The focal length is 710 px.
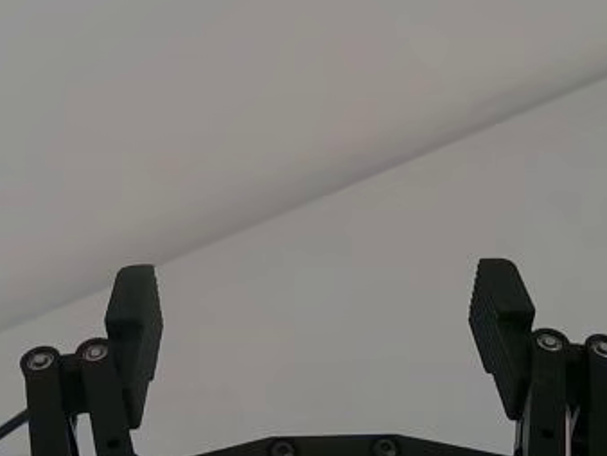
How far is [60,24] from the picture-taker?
38.4 cm

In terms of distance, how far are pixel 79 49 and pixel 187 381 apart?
197mm

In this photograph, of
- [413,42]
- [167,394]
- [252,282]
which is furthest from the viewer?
[413,42]

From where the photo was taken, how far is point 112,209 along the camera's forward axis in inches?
16.83

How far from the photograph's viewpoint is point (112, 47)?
1.310 ft

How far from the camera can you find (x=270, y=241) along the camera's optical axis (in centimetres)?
40.0

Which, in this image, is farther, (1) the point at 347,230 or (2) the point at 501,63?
(2) the point at 501,63

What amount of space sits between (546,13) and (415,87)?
11.7cm

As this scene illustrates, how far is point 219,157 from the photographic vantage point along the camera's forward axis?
44.4 cm

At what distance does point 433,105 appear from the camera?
491 mm

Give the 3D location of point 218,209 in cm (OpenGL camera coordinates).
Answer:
(-5.5, 1.2, -45.4)

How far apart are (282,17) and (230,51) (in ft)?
0.127

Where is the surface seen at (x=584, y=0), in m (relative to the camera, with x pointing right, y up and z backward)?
(0.206, 0.167, -0.517)

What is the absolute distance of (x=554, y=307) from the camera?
30.5 cm

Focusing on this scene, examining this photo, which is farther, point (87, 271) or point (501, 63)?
point (501, 63)

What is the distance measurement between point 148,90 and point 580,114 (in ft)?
0.881

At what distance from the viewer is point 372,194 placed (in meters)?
0.410

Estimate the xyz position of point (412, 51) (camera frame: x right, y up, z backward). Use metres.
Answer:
(0.073, 0.119, -0.475)

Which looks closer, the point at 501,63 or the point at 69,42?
the point at 69,42

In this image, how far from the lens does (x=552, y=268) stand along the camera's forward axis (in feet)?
1.069

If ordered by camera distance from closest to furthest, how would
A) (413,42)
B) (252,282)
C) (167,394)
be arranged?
(167,394), (252,282), (413,42)

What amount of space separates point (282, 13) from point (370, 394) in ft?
0.819

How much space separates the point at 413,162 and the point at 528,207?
86 mm
